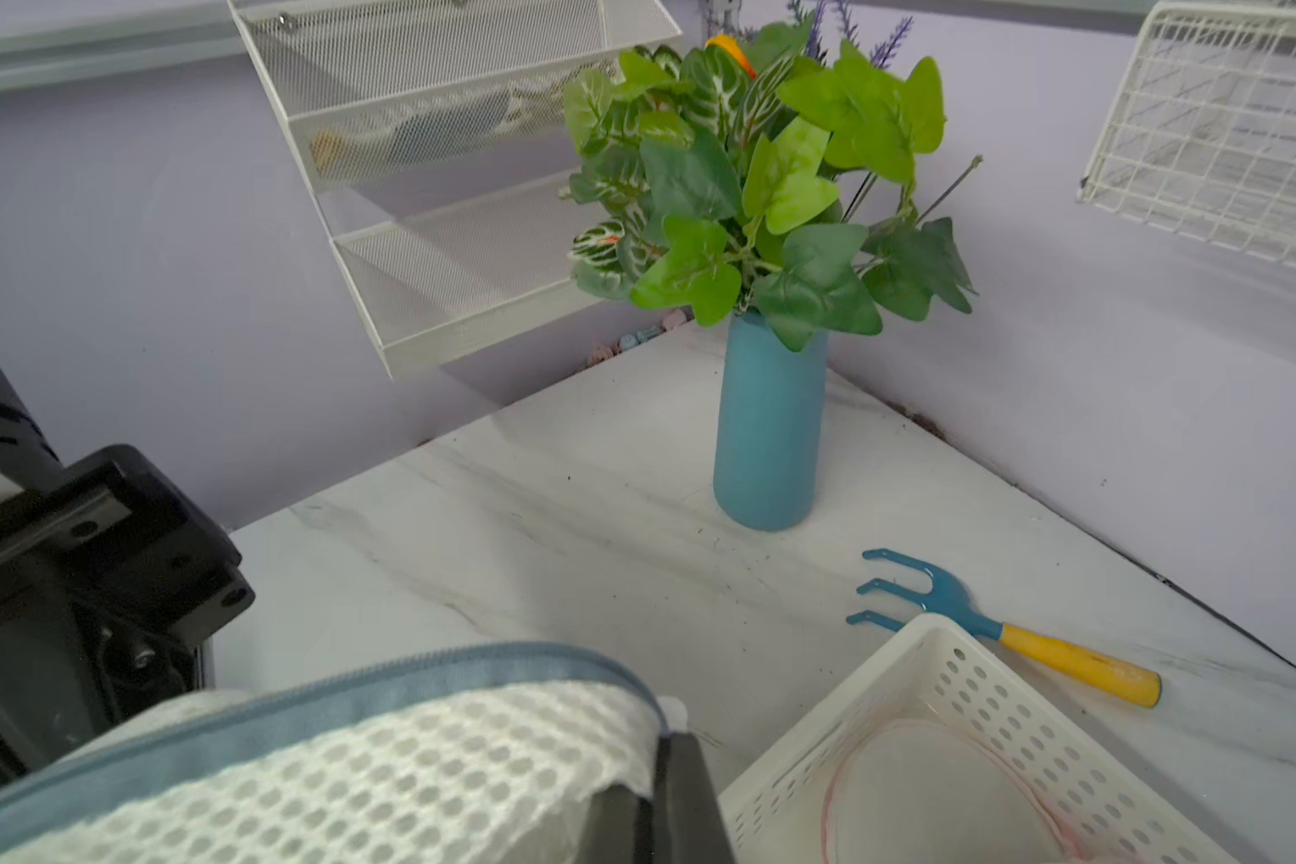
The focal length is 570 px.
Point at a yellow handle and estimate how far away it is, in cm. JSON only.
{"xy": [1123, 679], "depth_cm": 41.1}
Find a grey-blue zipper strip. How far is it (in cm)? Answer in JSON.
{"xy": [140, 767], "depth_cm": 7.6}
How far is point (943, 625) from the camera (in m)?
0.388
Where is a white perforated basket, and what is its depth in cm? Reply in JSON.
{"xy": [371, 107], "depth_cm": 39.0}
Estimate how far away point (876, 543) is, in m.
0.535
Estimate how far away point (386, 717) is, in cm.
8.0
